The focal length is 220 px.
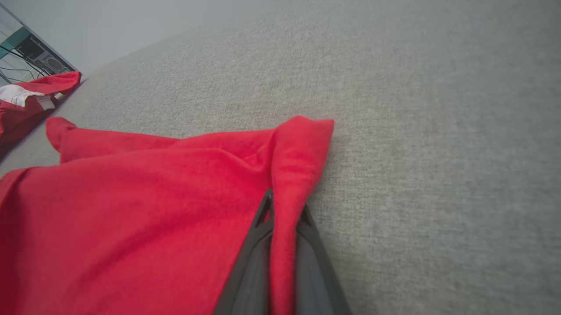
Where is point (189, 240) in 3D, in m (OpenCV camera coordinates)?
(-0.039, 0.028, 0.092)

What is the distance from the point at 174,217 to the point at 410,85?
12.7 centimetres

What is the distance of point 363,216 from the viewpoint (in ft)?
0.27

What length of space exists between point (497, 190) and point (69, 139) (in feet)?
0.70

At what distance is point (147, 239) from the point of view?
94 mm

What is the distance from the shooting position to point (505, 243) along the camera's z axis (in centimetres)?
6.4

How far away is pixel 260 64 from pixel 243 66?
17 millimetres

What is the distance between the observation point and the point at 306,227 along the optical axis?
0.07m

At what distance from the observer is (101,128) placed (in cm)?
20.9

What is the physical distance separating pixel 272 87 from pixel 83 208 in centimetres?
12.4

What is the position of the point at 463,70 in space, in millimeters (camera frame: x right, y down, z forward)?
(86, -49, 98)

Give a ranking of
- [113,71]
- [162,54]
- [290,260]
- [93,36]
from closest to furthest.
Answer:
[290,260]
[162,54]
[113,71]
[93,36]

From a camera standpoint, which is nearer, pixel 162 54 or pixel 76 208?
pixel 76 208

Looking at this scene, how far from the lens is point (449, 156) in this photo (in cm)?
8.1

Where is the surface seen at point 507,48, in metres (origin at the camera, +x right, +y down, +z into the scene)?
(0.109, -0.060, 0.097)

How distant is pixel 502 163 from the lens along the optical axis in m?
0.07

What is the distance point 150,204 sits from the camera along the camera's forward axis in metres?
0.10

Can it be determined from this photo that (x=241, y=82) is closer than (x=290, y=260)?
No

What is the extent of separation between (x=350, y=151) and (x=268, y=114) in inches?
2.17

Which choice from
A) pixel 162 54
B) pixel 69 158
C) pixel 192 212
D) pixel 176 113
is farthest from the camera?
pixel 162 54

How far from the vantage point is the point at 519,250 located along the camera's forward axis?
0.06 m

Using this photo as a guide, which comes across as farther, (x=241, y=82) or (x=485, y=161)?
(x=241, y=82)

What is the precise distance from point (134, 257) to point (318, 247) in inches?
3.12
